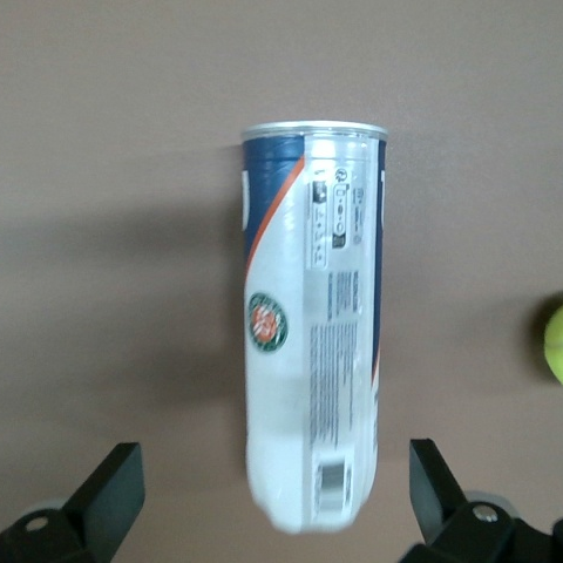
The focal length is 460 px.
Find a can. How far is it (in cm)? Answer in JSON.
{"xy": [312, 181], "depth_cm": 20.4}
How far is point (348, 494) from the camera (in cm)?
23.4
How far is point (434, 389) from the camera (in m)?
0.304
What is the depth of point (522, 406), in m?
0.311
